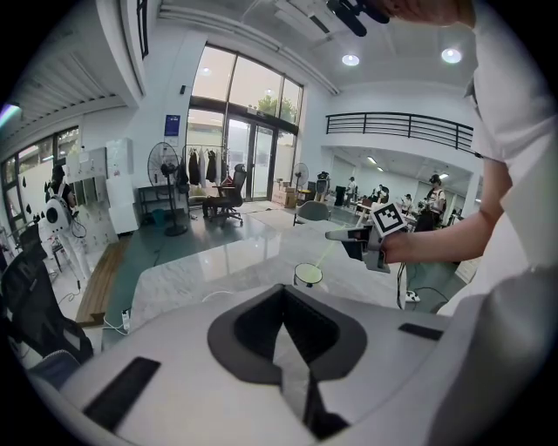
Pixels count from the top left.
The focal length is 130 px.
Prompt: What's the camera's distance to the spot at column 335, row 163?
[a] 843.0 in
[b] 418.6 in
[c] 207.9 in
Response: c

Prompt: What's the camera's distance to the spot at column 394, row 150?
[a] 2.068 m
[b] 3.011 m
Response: b

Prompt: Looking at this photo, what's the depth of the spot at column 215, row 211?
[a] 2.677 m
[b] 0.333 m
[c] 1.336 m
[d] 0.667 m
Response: a

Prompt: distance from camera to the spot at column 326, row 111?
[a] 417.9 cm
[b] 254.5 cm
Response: a

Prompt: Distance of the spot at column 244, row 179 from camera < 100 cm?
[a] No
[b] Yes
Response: a

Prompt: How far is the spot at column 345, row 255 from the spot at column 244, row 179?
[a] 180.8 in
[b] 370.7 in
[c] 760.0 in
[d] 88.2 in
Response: d

